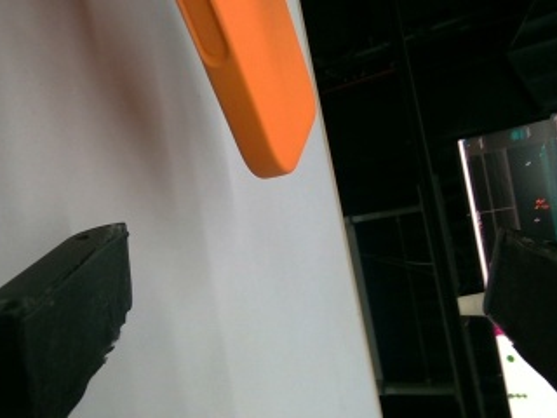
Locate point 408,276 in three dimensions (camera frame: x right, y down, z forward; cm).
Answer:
(51.3, 26.6, 151.0)

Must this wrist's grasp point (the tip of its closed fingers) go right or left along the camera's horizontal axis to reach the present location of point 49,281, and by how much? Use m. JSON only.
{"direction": "left", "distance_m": 0.042}

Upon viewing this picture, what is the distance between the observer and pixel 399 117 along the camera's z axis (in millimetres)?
1433

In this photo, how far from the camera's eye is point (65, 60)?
0.136m

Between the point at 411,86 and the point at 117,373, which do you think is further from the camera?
the point at 411,86

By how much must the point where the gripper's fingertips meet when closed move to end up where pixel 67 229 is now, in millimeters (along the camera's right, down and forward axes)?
(-77, 0, 13)

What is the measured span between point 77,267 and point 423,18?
148.1cm

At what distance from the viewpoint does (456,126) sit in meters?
1.286

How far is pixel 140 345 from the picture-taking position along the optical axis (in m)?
0.144

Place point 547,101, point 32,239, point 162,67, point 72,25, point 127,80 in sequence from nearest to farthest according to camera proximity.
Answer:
point 32,239 → point 72,25 → point 127,80 → point 162,67 → point 547,101

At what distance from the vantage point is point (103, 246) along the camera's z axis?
7.2 cm

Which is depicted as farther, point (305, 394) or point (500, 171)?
point (500, 171)

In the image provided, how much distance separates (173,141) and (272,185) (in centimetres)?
10.8

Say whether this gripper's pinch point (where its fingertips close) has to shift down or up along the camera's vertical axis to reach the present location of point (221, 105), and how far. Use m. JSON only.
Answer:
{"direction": "up", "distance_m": 0.035}

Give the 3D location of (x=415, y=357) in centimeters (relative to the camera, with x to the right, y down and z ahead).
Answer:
(55.7, 60.8, 155.2)

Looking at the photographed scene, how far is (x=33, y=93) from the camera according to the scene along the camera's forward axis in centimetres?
12.3

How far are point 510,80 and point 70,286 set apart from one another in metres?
1.523

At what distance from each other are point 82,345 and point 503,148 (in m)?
1.341

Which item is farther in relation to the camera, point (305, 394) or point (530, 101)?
point (530, 101)

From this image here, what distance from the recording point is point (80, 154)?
135 mm

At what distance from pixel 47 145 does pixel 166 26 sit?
0.346 feet

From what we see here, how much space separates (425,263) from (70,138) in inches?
59.44

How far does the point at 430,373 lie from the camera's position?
1.537m

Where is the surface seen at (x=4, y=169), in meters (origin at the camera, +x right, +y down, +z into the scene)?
(-0.082, -0.012, 0.110)

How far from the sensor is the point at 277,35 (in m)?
0.133

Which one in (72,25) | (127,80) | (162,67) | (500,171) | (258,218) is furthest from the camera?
(500,171)

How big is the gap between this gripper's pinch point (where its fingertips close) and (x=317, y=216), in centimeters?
25.2
